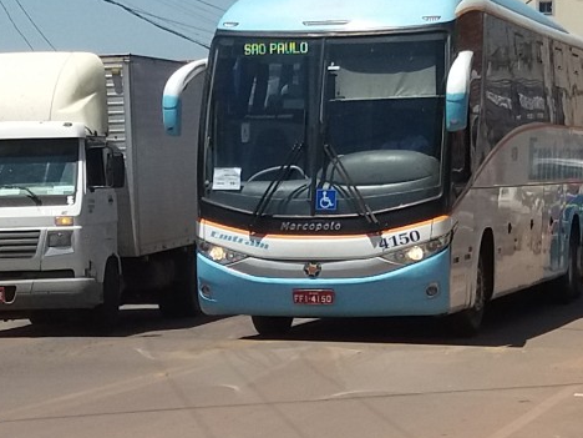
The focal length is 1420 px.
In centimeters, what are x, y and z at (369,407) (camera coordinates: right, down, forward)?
(59, 142, 1073)

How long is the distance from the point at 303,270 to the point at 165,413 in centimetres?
355

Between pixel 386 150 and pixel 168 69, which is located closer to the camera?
pixel 386 150

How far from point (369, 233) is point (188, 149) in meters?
6.30

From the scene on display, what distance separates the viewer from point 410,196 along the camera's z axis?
13491 millimetres

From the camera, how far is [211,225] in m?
14.2

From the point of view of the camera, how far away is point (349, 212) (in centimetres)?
1357

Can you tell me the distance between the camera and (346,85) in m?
13.7

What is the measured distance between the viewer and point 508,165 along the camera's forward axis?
16.0 metres

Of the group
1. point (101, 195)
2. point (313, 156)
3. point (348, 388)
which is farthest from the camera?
point (101, 195)

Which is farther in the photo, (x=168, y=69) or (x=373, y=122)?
(x=168, y=69)

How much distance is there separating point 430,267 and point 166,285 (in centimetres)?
563

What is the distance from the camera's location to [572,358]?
13500 mm

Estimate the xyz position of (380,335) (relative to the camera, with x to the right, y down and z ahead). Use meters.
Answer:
(0.96, 1.25, 15.39)

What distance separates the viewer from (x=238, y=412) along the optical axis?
10.5m

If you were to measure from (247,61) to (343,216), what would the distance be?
1.83 metres

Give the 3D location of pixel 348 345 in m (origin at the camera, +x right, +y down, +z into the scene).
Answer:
(0.56, 1.24, 14.10)

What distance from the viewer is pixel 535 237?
17.5 m

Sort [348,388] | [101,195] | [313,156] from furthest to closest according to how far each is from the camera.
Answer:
[101,195]
[313,156]
[348,388]

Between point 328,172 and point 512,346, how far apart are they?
271 centimetres

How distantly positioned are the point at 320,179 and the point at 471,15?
2.34 meters

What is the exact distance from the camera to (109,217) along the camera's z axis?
53.7 feet

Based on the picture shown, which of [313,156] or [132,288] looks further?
[132,288]
